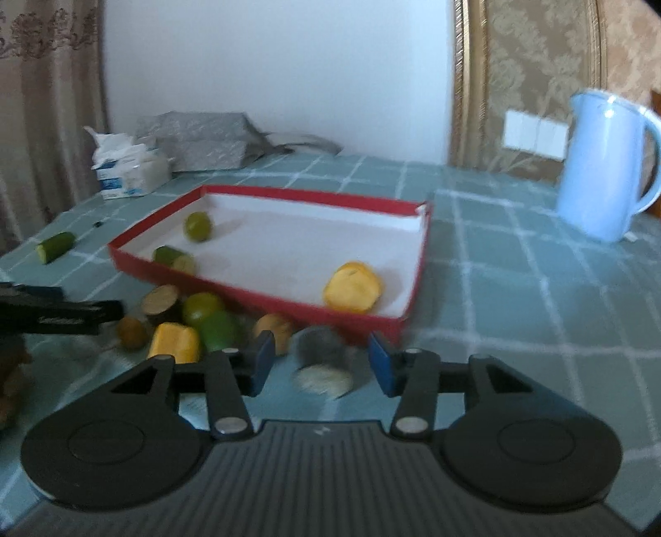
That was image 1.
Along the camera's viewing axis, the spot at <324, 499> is 0.04 meters out.
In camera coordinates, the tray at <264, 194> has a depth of 0.40 meters.
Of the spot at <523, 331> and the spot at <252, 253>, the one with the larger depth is the spot at <252, 253>.
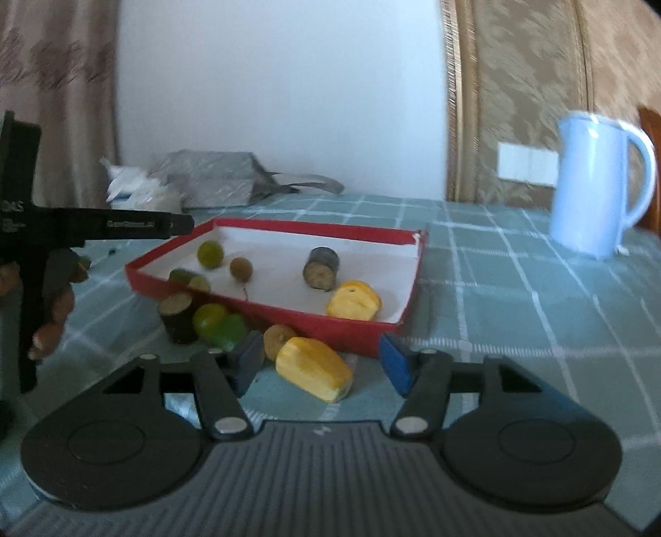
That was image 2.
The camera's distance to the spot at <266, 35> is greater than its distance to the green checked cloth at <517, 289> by 0.44 meters.
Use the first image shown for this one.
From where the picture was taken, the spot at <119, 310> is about 0.22 meters away.
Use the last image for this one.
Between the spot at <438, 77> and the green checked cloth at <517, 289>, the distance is 0.65 meters.
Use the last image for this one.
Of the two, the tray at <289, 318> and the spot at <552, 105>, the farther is the spot at <552, 105>.
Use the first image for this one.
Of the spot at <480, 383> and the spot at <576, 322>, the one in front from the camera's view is the spot at <480, 383>.
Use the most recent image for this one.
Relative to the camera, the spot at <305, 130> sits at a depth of 0.84 meters.
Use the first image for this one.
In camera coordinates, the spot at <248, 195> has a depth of 0.41 meters.
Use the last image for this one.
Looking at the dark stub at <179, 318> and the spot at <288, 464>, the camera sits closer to the spot at <288, 464>.
